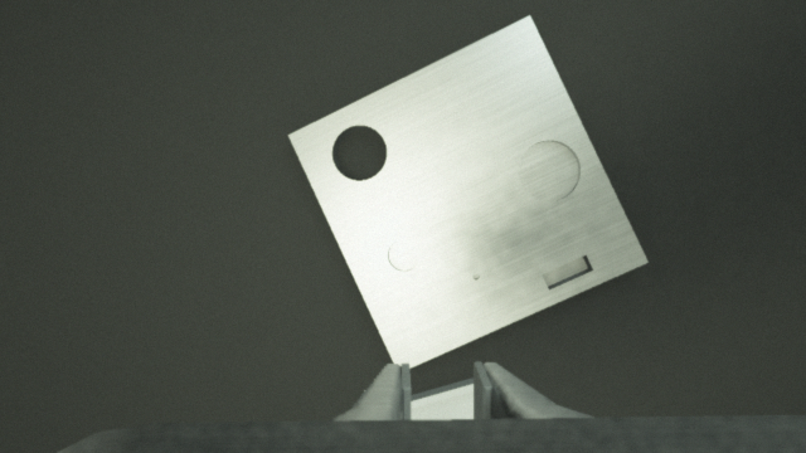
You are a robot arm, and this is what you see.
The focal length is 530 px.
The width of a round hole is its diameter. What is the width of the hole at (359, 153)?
41 mm.
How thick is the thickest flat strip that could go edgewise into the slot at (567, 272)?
12 mm.
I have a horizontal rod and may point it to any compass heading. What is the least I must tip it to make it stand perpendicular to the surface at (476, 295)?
90°.
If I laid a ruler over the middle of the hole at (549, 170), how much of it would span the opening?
44 mm.
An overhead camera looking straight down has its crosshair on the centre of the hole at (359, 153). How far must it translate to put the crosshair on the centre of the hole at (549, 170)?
138 mm.
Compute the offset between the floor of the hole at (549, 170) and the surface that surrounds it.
6 mm.
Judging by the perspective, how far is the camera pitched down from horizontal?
85°.
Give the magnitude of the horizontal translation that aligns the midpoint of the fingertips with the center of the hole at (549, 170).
105 mm.
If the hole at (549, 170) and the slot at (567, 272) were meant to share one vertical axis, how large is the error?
74 mm.
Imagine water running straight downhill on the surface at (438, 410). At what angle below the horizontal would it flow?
0°.
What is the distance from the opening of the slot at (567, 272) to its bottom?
15 mm.
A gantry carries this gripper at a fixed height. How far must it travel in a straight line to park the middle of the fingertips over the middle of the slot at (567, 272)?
86 mm.
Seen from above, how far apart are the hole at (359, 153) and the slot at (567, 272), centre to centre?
173 mm.
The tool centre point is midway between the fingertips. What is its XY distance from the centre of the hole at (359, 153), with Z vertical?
111 mm.
